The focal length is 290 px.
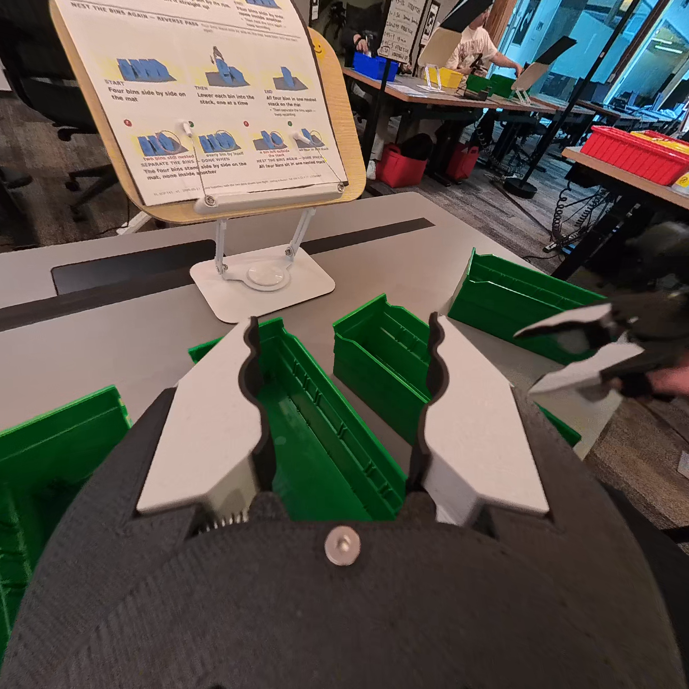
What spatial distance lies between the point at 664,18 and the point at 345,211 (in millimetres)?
7361

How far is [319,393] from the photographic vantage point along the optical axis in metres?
0.315

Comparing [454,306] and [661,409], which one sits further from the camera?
[661,409]

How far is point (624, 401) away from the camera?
58.04 inches

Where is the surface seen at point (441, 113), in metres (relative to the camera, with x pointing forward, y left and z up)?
(2.261, -0.756, 1.809)

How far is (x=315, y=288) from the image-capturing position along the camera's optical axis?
0.541 metres

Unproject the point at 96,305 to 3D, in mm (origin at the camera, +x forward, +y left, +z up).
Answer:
(429, 368, 58)

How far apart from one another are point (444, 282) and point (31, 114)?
11.817 ft

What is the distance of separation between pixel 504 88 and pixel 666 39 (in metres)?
4.207

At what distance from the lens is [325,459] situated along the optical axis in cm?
34.5

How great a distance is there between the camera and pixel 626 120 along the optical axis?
410.8 centimetres

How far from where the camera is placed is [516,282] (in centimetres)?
55.2

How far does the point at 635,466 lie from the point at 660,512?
0.568ft

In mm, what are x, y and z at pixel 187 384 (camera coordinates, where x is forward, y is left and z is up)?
(89, 48, -12)

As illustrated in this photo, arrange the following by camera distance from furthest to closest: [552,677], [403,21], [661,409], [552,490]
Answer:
[661,409]
[403,21]
[552,490]
[552,677]

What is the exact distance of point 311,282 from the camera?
0.551 metres

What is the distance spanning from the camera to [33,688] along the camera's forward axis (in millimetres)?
39

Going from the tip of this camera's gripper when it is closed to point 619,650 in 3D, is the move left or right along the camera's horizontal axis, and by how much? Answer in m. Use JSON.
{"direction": "right", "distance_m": 0.039}

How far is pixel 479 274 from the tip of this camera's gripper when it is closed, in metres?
0.510

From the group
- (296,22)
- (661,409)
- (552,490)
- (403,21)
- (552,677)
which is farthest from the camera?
(661,409)

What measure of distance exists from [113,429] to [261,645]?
319mm

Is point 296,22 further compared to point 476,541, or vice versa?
point 296,22

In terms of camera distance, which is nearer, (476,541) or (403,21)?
(476,541)

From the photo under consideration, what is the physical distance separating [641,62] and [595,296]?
727.2cm

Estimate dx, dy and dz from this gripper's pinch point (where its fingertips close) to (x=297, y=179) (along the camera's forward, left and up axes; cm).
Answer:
(25.6, 6.7, 21.6)

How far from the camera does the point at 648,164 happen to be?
4.171 feet

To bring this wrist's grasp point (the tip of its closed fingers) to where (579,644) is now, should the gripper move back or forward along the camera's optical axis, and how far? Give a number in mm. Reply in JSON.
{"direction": "back", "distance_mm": 112}
